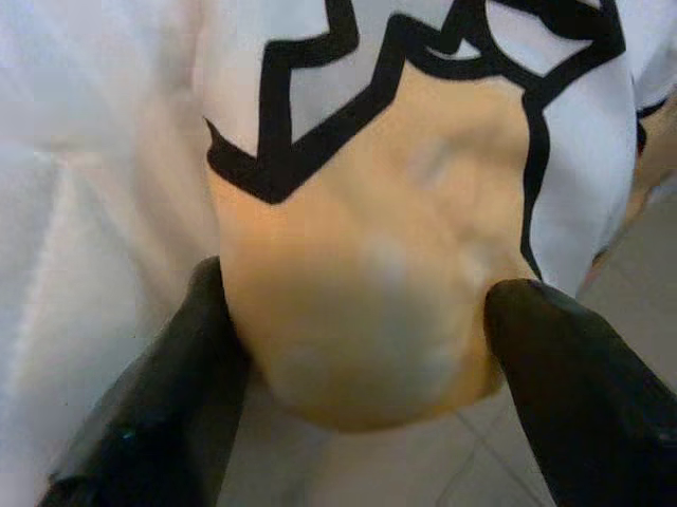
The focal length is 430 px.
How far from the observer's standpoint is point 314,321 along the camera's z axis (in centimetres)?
7.5

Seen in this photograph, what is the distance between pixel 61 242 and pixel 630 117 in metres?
0.15

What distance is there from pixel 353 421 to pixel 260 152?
0.177ft

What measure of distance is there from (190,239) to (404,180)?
4.6cm

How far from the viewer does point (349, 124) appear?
78 mm

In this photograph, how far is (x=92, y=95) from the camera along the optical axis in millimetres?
82

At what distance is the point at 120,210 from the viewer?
8.7cm

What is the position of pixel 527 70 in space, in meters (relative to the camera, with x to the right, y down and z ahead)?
(0.045, -0.045, 0.104)

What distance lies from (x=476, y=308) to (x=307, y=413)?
42 millimetres

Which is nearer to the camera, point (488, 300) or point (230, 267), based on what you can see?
point (230, 267)

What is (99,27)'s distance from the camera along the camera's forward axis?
8.0 centimetres

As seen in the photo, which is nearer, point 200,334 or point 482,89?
point 200,334

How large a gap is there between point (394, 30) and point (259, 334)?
0.07 m

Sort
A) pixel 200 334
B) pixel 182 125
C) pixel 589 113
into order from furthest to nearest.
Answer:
pixel 589 113
pixel 182 125
pixel 200 334

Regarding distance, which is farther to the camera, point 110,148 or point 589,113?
point 589,113

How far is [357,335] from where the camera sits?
0.08 meters

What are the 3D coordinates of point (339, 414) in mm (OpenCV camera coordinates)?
(-1, 31, 83)

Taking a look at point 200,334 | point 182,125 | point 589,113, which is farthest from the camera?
point 589,113

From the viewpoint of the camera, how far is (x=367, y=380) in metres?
0.08

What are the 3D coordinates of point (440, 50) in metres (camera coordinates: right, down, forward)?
(0.021, -0.044, 0.091)

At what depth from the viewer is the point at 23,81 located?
7.7 cm

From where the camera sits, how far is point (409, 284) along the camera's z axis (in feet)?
0.26
